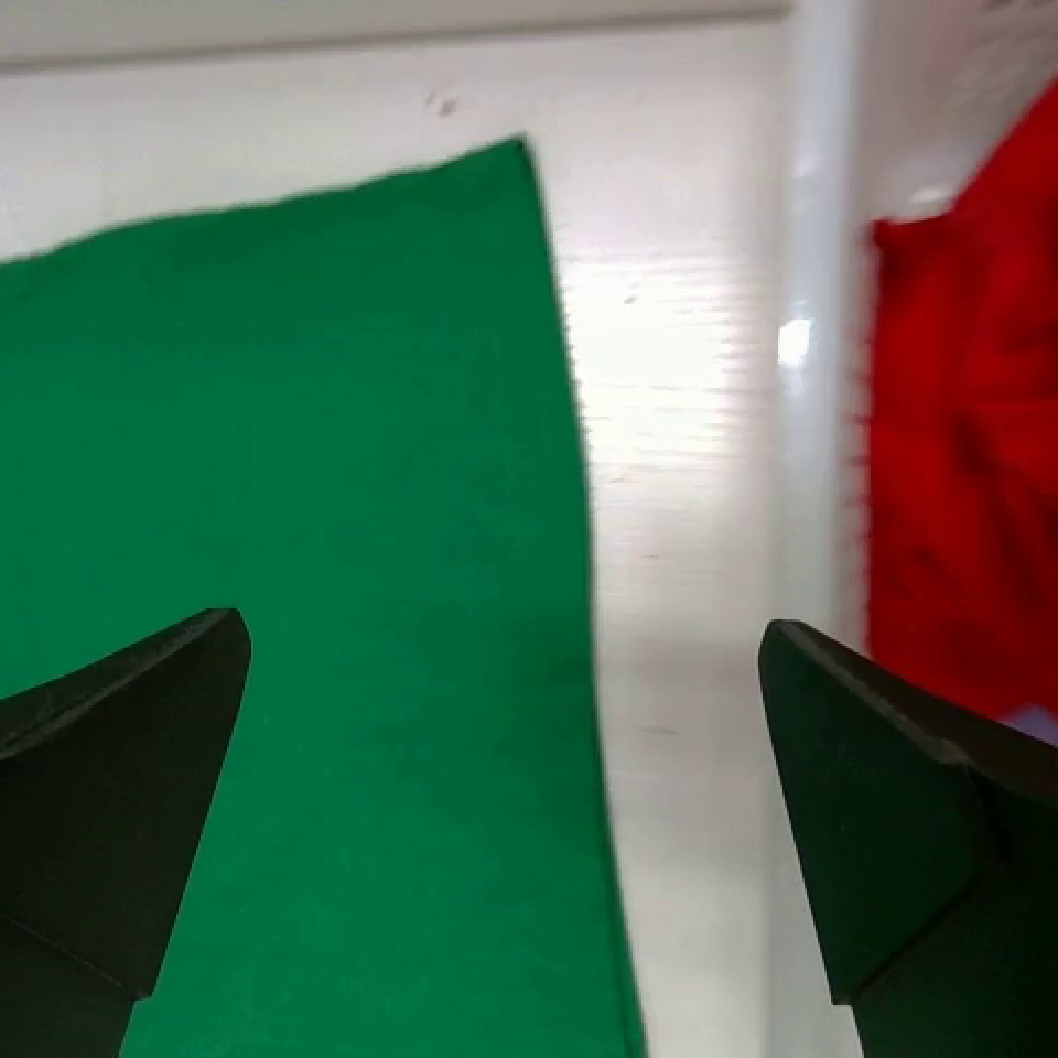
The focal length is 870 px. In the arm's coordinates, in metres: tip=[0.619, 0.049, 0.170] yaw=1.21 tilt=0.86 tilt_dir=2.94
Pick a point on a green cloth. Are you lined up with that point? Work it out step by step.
Green cloth: at (294, 413)
Spot straight below the gripper: (599, 572)
Gap right in the image: about -0.110 m
Gap up in the image: about 0.055 m
Image right, in the arm's axes = (cos(yaw), sin(yaw)) = (cos(1.21), sin(1.21)) = (0.353, 0.936)
Image up, in the arm's axes = (-sin(yaw), cos(yaw)) = (-0.936, 0.353)
Move = gap right * image right + gap up * image up = -0.110 * (0.353, 0.936) + 0.055 * (-0.936, 0.353) = (-0.090, -0.084) m
New position = tip + move = (0.619, 0.049) + (-0.090, -0.084) = (0.529, -0.035) m
Length of the move = sqrt((-0.090)^2 + (-0.084)^2) = 0.123 m
Lined up (within 0.02 m)? 0.123 >= 0.02, so no
